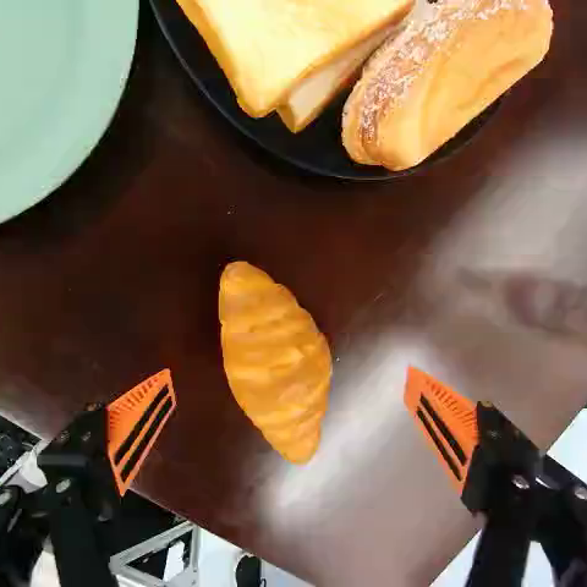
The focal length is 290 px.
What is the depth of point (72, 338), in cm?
18.3
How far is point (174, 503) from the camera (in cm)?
21.6
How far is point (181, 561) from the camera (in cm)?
59.8
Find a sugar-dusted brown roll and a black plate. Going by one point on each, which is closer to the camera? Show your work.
Sugar-dusted brown roll: pixel (446, 80), depth ≈ 14.6 cm
Black plate: pixel (264, 131), depth ≈ 17.5 cm
Comparison: 14.6 < 17.5
Answer: sugar-dusted brown roll
